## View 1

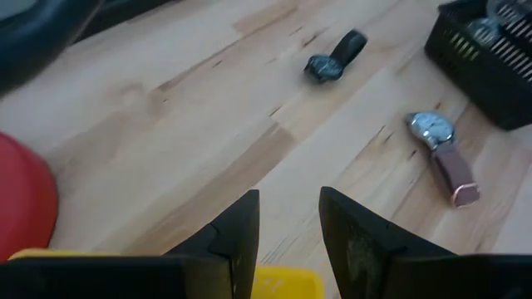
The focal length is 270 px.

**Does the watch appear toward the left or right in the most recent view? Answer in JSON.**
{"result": "right"}

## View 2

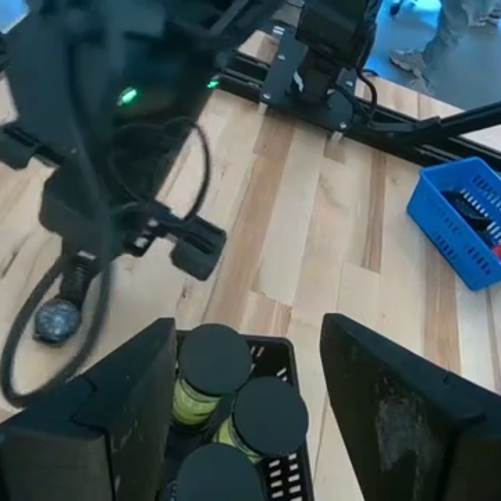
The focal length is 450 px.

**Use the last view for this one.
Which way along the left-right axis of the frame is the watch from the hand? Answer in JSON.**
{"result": "left"}

